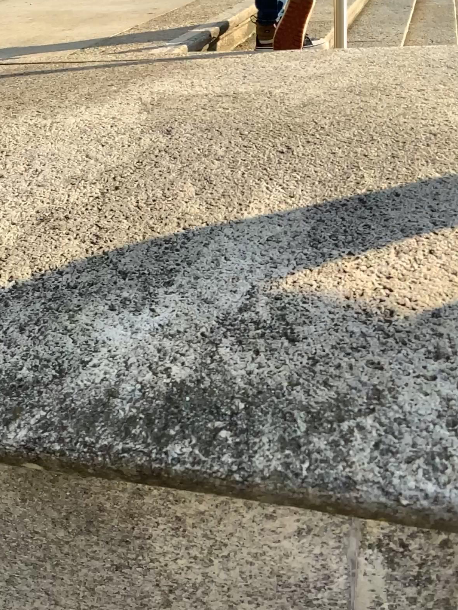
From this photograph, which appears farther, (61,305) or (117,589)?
(117,589)

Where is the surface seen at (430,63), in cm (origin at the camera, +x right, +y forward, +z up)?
(43, 134, 52)

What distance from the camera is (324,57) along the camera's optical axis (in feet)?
4.93

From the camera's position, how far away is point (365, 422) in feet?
1.45

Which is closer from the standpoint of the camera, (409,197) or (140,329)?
(140,329)

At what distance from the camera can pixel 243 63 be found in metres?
1.52

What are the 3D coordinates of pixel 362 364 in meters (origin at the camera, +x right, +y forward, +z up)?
(0.11, 0.50, -0.05)

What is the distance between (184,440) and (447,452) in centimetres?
18

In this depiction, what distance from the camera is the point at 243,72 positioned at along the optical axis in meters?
1.42

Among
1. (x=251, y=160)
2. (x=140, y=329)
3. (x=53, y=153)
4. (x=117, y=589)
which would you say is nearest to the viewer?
(x=140, y=329)

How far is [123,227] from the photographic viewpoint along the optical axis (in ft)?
2.43

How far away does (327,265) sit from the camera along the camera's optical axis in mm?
624

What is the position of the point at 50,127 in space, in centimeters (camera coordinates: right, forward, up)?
(-32, 112, 31)

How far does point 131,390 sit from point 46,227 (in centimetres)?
35

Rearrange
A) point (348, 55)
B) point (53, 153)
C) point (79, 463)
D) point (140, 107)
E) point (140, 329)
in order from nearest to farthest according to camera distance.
point (79, 463) → point (140, 329) → point (53, 153) → point (140, 107) → point (348, 55)

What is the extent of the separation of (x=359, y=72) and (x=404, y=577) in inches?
40.8

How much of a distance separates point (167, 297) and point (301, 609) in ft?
1.28

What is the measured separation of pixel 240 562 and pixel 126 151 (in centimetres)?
62

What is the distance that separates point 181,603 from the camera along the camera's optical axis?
0.75m

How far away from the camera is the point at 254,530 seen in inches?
24.6

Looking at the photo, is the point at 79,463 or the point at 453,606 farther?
the point at 453,606

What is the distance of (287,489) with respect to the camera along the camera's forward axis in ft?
1.36

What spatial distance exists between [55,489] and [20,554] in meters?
0.17
